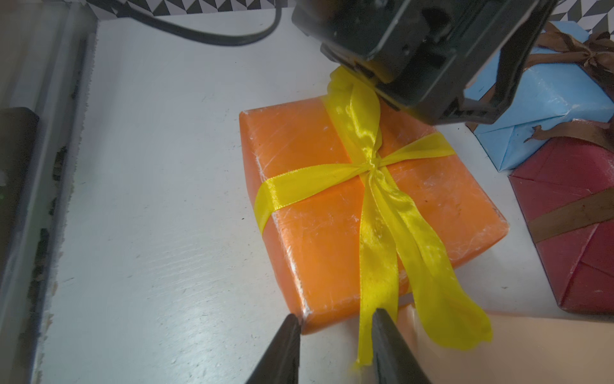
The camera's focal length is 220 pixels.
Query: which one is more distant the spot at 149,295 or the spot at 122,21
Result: spot at 122,21
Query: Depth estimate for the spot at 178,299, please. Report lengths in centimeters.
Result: 16.2
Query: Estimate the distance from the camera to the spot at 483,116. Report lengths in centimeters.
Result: 11.5
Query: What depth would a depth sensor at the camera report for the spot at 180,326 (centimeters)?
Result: 15.4
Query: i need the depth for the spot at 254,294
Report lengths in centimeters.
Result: 16.9
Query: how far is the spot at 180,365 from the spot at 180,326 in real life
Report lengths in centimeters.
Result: 2.3
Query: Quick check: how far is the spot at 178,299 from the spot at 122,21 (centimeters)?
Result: 40.3
